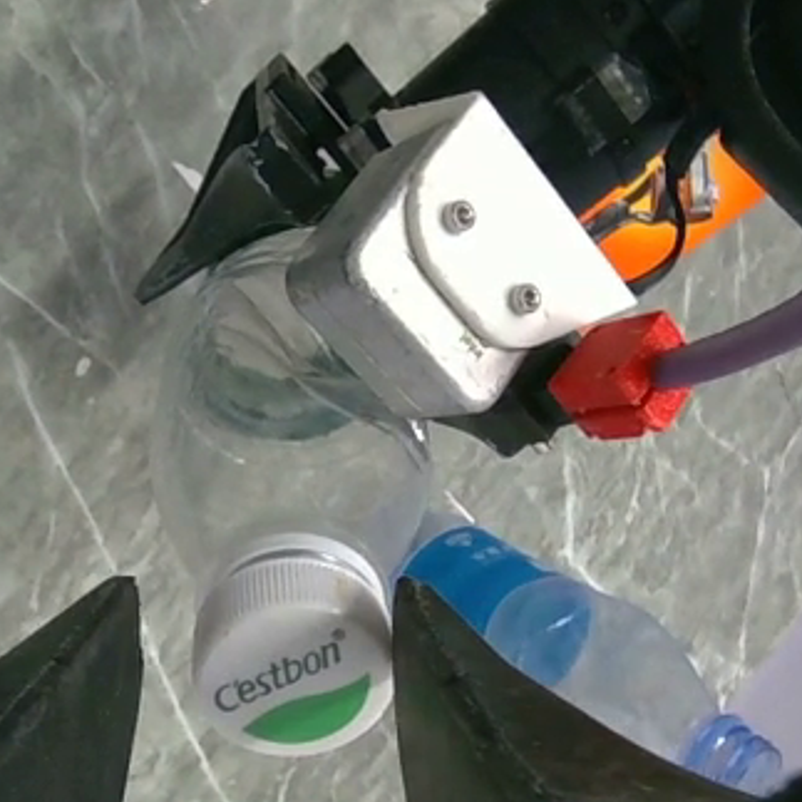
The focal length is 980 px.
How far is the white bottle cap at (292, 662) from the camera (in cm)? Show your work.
Real span ≈ 3.6 cm
Endpoints: (292, 535), (292, 756)
Apparent span = 756 - 535 = 221 px
Depth = focal length · real span / apparent span = 980 · 3.6 / 221 = 16.0 cm
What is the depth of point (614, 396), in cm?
16.7
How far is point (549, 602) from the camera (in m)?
0.408
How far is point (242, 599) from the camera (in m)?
0.150
